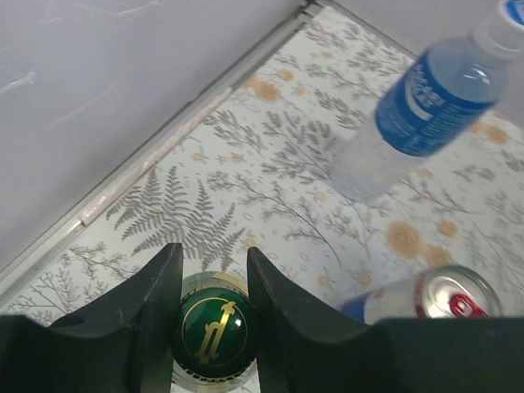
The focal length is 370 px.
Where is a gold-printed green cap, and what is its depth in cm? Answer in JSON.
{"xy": [214, 346], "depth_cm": 9.9}
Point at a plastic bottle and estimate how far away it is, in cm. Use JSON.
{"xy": [458, 78], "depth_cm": 24.2}
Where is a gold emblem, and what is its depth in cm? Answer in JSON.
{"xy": [218, 327], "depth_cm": 10.0}
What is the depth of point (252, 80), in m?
0.438
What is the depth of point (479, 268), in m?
0.376
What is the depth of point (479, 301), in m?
0.217
